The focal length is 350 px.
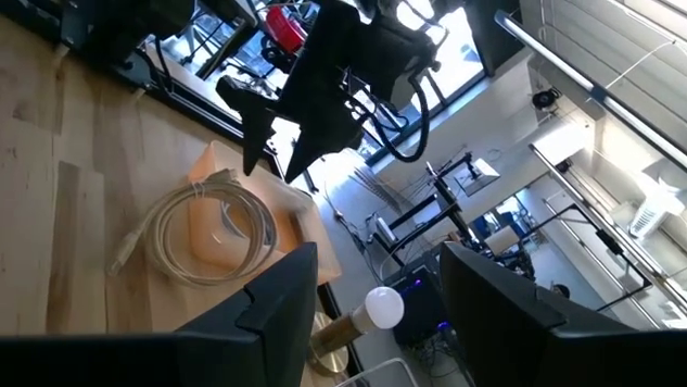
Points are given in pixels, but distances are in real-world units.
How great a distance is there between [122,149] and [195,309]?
0.24 meters

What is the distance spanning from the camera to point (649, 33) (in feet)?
9.83

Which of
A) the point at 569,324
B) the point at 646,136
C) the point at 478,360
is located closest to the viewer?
the point at 569,324

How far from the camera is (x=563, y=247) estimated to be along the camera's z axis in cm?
396.9

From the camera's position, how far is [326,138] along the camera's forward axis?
402 mm

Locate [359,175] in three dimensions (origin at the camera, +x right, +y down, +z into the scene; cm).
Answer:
(23.1, -24.7, 485.2)

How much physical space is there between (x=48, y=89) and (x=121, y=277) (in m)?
0.27

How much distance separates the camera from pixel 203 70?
2.82 meters

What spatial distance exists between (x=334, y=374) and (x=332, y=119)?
1.232 ft

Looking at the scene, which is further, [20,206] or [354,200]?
[354,200]

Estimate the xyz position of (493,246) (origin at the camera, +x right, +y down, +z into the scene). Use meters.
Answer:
(1.381, 0.485, 3.178)

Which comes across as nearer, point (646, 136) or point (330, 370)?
point (330, 370)

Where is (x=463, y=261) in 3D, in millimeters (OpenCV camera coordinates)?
(30, 17, 87)

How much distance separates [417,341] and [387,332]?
0.28 m

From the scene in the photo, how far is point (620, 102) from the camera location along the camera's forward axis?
255.6 centimetres

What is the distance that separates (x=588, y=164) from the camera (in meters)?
4.60

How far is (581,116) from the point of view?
14.910ft

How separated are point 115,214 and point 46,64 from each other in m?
0.24

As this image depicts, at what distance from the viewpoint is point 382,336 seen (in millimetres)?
2708

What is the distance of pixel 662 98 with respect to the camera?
3.21 metres

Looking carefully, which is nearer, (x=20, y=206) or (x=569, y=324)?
(x=569, y=324)

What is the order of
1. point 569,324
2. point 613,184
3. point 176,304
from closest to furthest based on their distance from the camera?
1. point 569,324
2. point 176,304
3. point 613,184

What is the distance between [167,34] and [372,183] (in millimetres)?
4527
